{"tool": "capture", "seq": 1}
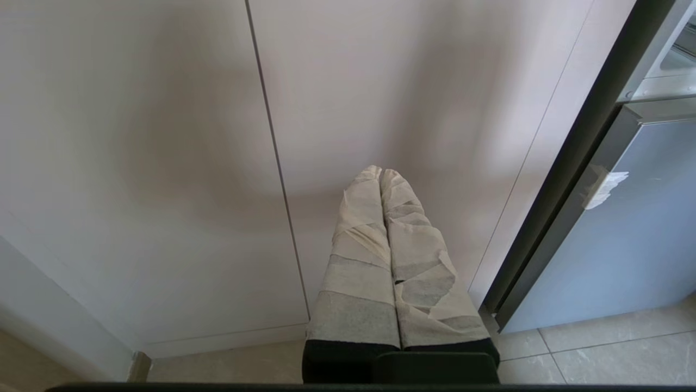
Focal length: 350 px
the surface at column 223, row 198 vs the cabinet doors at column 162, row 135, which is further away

surface at column 223, row 198

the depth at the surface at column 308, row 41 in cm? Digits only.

44.7

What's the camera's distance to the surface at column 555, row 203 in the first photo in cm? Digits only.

75.7

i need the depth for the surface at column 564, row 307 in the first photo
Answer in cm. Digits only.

99.1

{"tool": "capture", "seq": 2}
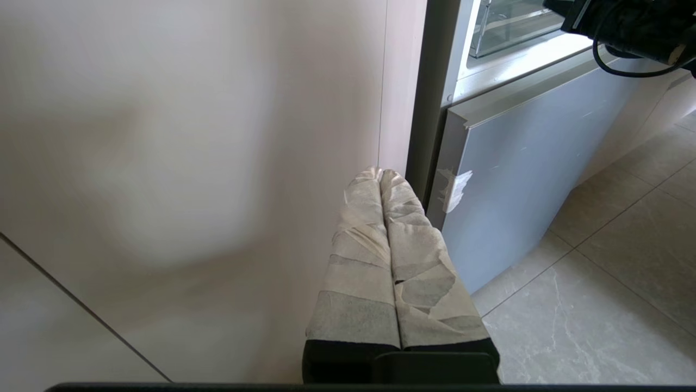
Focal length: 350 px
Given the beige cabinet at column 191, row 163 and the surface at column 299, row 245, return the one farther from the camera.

surface at column 299, row 245

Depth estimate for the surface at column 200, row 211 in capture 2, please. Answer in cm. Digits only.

44.7

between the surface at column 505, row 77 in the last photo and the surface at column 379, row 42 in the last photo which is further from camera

surface at column 505, row 77 in the last photo

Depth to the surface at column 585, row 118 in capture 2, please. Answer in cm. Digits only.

78.5

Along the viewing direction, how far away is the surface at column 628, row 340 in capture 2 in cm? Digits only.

111.6

